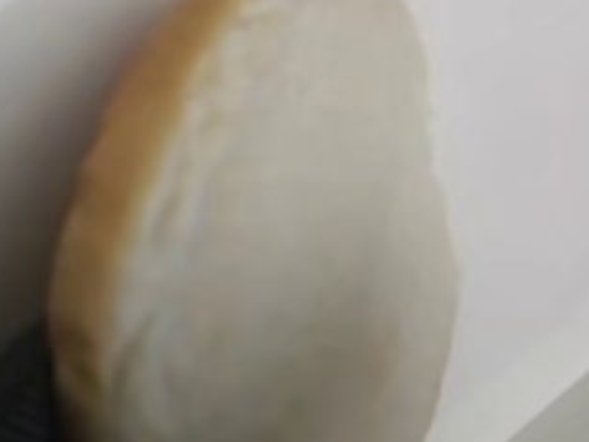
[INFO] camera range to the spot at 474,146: 19cm
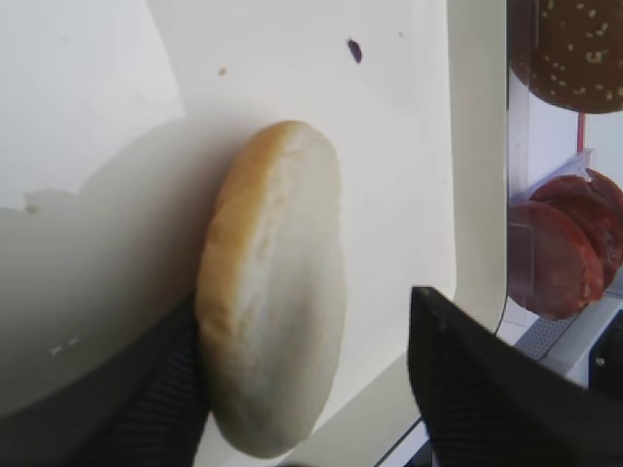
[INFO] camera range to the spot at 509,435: 6cm
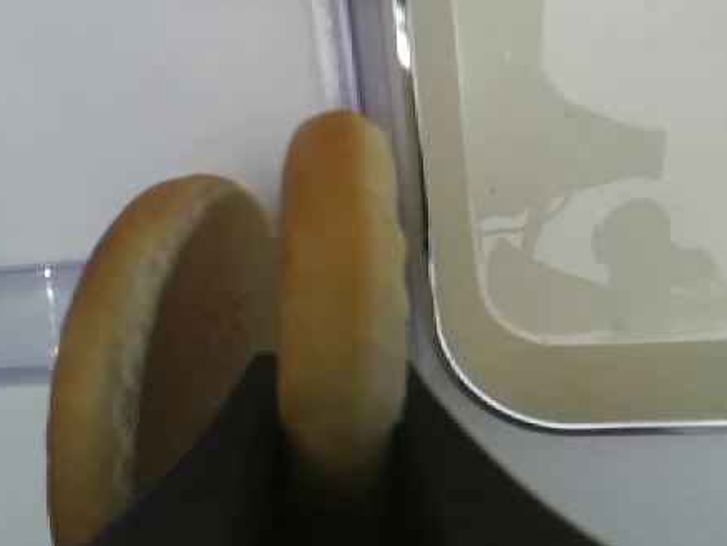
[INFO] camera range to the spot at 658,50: 18cm
